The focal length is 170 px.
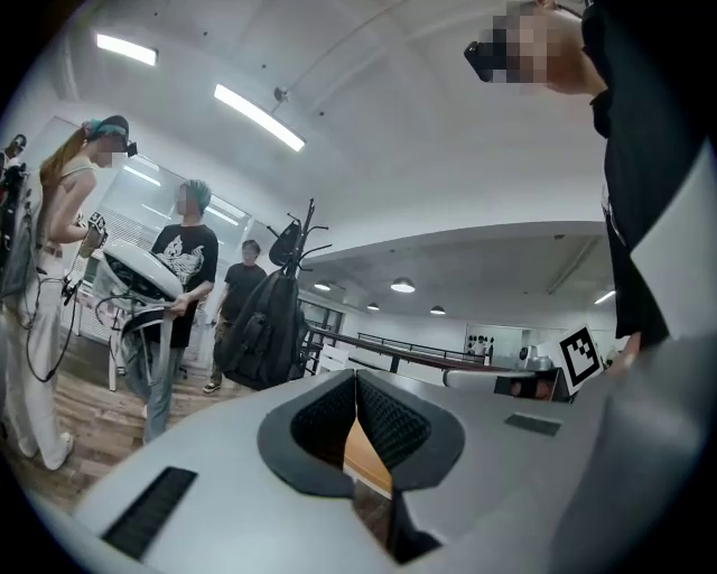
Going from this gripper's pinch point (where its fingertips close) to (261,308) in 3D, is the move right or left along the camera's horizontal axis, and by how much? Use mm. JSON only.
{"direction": "left", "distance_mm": 399}

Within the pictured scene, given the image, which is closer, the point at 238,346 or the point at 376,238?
the point at 238,346

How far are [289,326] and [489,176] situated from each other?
87.73 inches

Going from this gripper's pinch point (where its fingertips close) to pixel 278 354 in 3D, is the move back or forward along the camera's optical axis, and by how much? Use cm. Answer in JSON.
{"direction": "forward", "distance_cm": 49.6}

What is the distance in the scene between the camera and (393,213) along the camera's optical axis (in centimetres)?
199.8

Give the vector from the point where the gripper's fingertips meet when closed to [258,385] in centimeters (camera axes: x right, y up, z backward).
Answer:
(-38.7, -32.3, -43.9)

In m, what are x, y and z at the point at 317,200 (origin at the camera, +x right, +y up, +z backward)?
(-0.743, 1.697, -2.999)

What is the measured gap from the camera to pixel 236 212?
2140mm

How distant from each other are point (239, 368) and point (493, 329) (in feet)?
25.23

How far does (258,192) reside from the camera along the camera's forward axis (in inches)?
91.69

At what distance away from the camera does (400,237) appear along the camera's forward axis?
70.71 inches

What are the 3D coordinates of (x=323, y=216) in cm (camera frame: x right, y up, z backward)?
(-64.2, 138.9, -311.6)

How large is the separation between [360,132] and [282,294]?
8.493 ft

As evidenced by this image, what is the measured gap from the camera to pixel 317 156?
2.25m

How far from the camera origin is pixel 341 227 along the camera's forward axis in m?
2.63

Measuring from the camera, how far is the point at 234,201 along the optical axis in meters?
2.05

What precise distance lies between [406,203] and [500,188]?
41.90 inches

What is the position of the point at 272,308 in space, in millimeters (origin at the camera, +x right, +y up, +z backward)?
(-348, -87, -662)

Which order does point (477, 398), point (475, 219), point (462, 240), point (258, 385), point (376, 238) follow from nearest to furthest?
point (477, 398)
point (258, 385)
point (475, 219)
point (462, 240)
point (376, 238)

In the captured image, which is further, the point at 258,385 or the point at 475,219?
the point at 475,219

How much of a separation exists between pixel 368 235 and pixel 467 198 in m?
1.24

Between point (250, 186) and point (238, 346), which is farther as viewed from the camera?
point (250, 186)

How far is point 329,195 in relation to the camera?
2.93 meters

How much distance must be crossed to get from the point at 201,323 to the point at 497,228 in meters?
3.56

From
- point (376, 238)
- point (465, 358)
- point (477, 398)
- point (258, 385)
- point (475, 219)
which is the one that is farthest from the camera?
point (465, 358)

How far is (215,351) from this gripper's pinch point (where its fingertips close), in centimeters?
77.5

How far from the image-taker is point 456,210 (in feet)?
4.79
